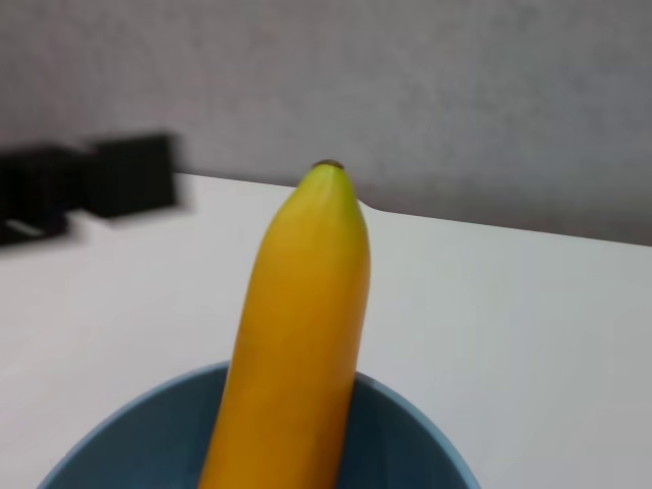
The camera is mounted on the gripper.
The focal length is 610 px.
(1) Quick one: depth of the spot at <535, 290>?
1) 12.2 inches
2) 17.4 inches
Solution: 2)
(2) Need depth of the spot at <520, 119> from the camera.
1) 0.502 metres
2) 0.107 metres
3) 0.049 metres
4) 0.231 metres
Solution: 1)
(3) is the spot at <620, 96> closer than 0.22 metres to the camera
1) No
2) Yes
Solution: 1)
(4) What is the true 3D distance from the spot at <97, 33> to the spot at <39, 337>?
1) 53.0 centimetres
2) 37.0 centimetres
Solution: 2)
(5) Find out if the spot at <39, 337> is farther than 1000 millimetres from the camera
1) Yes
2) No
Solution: 2)
